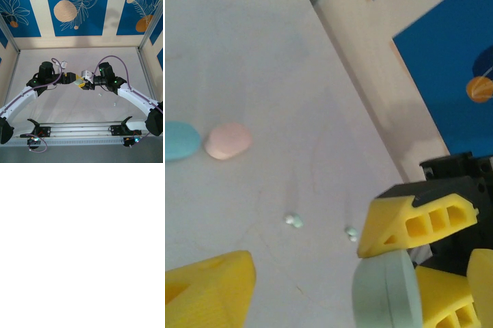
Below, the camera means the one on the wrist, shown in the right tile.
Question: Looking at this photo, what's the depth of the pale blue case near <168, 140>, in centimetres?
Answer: Roughly 28.8 cm

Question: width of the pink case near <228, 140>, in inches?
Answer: Roughly 1.6 in

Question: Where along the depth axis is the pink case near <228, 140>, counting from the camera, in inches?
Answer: Roughly 13.5 in

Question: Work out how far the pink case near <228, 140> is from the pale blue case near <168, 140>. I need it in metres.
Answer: Roughly 0.068 m

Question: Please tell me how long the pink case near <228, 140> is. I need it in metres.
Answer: Roughly 0.060 m

